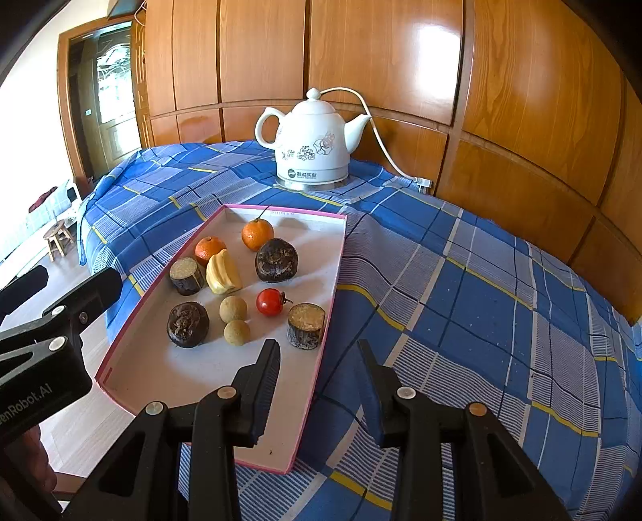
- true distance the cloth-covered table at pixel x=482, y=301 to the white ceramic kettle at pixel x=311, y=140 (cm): 36.9
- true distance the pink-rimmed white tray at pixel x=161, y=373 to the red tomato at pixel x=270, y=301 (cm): 12.6
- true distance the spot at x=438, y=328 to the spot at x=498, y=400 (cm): 10.6
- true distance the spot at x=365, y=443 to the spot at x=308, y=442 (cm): 4.3
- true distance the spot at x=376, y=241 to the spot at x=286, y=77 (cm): 55.3
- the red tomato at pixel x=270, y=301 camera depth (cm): 22.3
